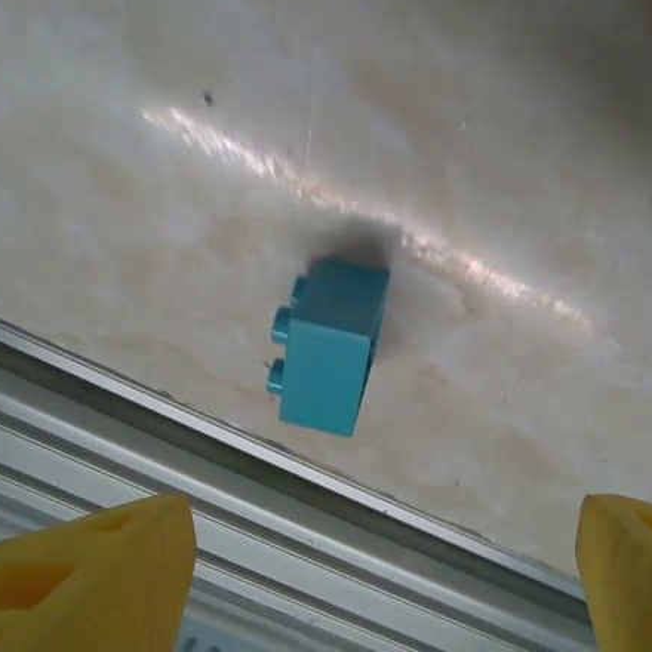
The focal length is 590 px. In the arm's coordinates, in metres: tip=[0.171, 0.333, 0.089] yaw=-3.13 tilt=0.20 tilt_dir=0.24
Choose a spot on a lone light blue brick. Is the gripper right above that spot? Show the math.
Lone light blue brick: at (331, 344)
Spot straight below the gripper: (437, 302)
Error right in the image ≈ -0.021 m
Error up in the image ≈ 0.004 m
Image right, in the arm's axes = (cos(yaw), sin(yaw)) = (cos(-3.13), sin(-3.13)) = (-1.000, -0.012)
Image up, in the arm's axes = (-sin(yaw), cos(yaw)) = (0.012, -1.000)
Move = error right × image right + error up × image up = -0.021 × (-1.000, -0.012) + 0.004 × (0.012, -1.000) = (0.021, -0.004) m
New position = tip + move = (0.171, 0.333) + (0.021, -0.004) = (0.192, 0.329) m
Length of the move = √(0.021² + (-0.004)²) = 0.021 m
Lined up (within 0.02 m)? 0.021 ≥ 0.02, so no
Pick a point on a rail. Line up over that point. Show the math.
Rail: at (131, 430)
Spot straight below the gripper: (437, 302)
Error right in the image ≈ -0.110 m
Error up in the image ≈ -0.066 m
Image right, in the arm's axes = (cos(yaw), sin(yaw)) = (cos(-3.13), sin(-3.13)) = (-1.000, -0.012)
Image up, in the arm's axes = (-sin(yaw), cos(yaw)) = (0.012, -1.000)
Move = error right × image right + error up × image up = -0.110 × (-1.000, -0.012) + (-0.066) × (0.012, -1.000) = (0.109, 0.067) m
New position = tip + move = (0.171, 0.333) + (0.109, 0.067) = (0.280, 0.400) m
Length of the move = √(0.109² + 0.067²) = 0.128 m
Already lined up (within 0.02 m)? 0.128 ≥ 0.02, so no
